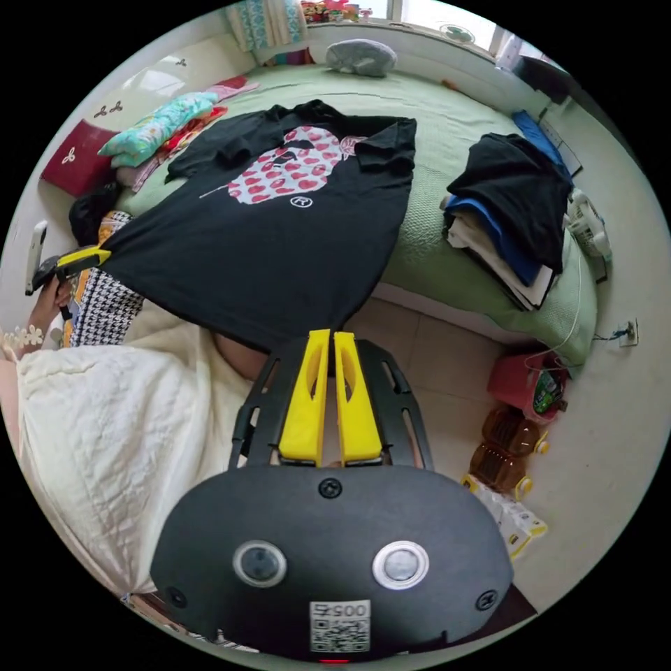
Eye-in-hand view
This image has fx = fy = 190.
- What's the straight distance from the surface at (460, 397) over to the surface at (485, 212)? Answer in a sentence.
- In the real scene, the surface at (460, 397) and the surface at (485, 212) are separated by 783 millimeters, point to point.
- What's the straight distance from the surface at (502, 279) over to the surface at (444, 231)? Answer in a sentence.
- In the real scene, the surface at (502, 279) and the surface at (444, 231) are separated by 156 millimeters, point to point.
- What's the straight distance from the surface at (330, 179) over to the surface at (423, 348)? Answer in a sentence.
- In the real scene, the surface at (330, 179) and the surface at (423, 348) are separated by 681 millimeters, point to point.
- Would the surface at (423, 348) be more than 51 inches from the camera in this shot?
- nope
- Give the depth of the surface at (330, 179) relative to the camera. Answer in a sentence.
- Measured from the camera, the surface at (330, 179) is 331 millimeters away.
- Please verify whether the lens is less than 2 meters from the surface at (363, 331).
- yep
